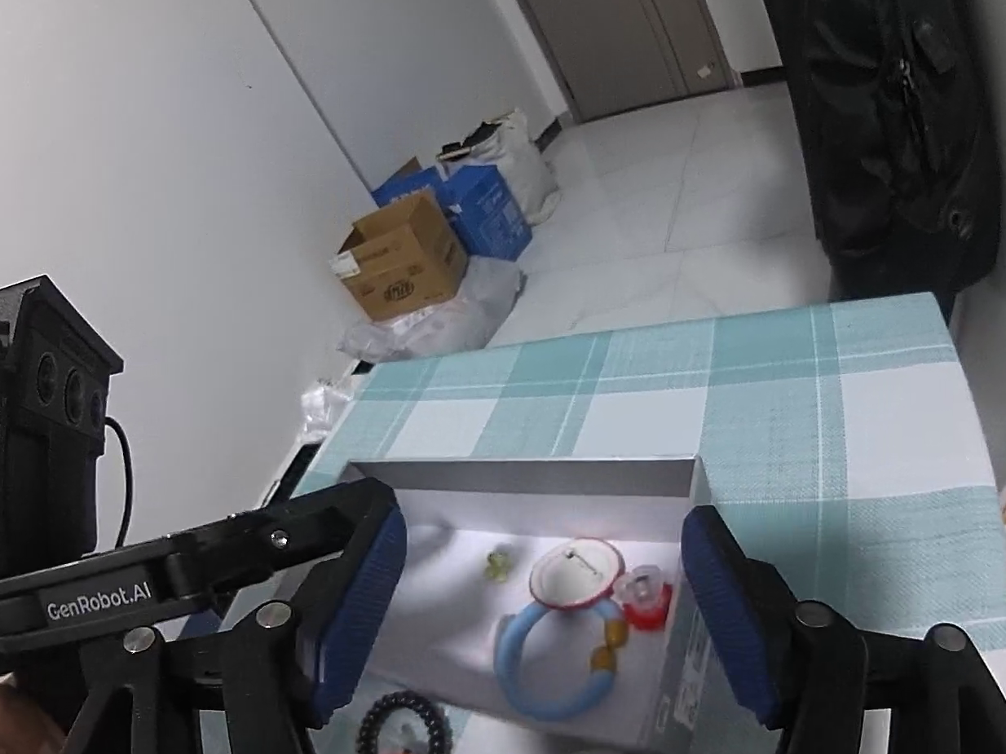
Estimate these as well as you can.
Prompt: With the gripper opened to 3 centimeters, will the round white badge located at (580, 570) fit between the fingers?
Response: No

